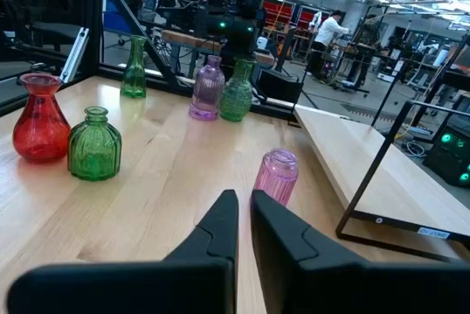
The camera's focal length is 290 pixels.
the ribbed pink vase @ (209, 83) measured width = 5.6 cm
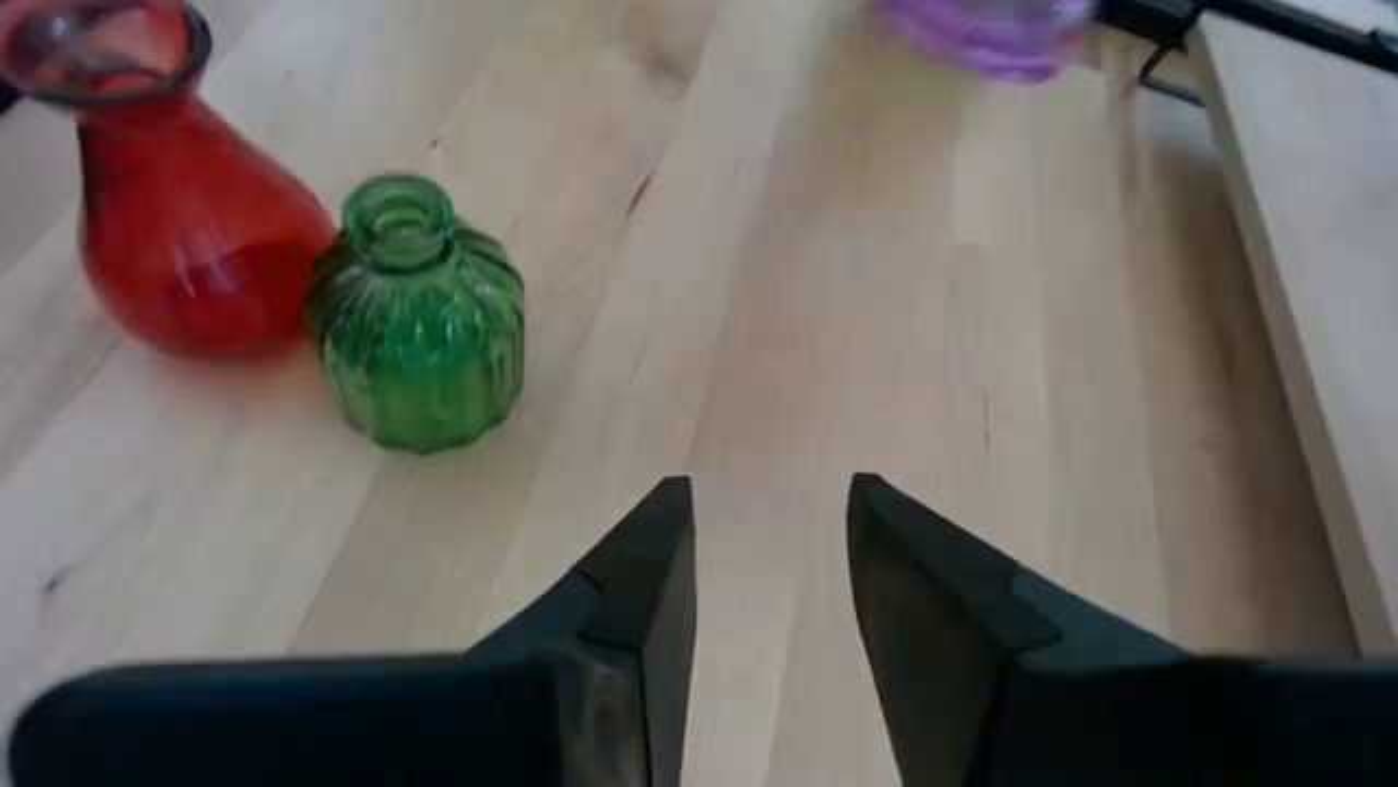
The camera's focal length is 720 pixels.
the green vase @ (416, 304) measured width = 5.9 cm
